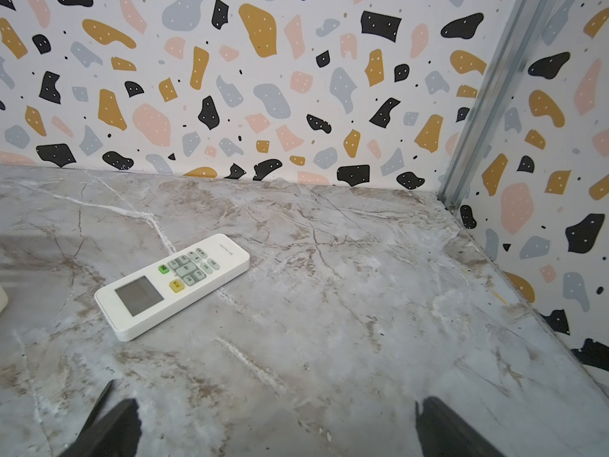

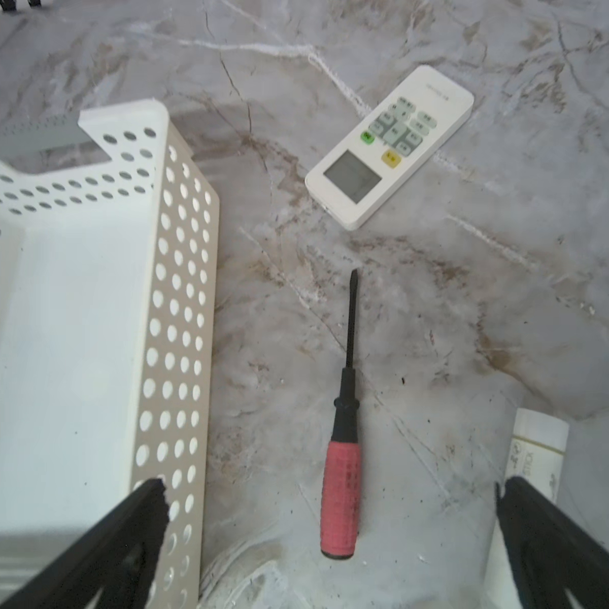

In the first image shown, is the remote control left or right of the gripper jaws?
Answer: left
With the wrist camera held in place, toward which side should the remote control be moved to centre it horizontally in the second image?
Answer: left
